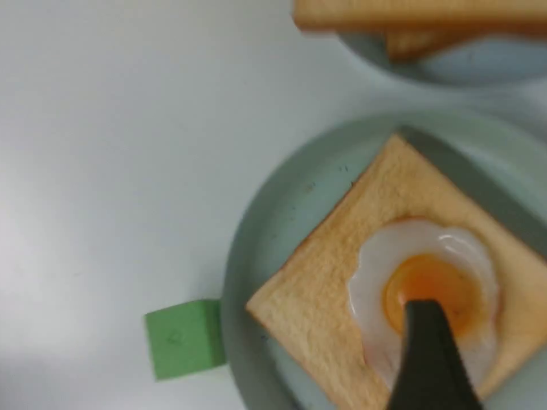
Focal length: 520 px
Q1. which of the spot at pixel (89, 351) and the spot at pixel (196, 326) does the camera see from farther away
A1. The spot at pixel (89, 351).

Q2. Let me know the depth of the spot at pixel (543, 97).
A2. 236 millimetres.

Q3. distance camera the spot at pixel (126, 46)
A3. 339 millimetres.

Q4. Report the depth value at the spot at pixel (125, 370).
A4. 315 millimetres.

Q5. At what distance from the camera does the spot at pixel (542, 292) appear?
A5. 213 millimetres.

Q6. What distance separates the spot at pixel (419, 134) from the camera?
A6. 250 millimetres.

